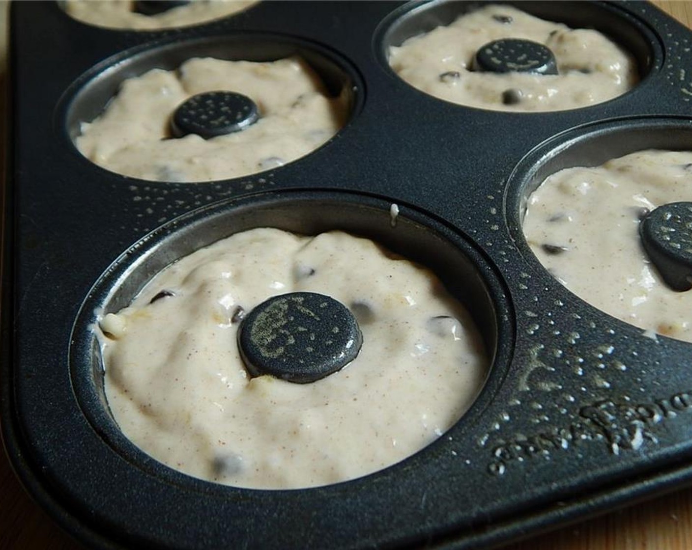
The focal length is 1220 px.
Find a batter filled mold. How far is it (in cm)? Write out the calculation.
Location: (276, 403)
Endpoints: (76, 362), (505, 316)
Apparent size = √((505 - 76)² + (362 - 316)²) = 431 px
Real size ≈ 8.9 cm
Depth = focal length · real size / apparent size = 1220 · 8.9 / 431 = 25.2 cm
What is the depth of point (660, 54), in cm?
31.9
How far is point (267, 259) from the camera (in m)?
0.27
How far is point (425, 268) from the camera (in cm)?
27.2
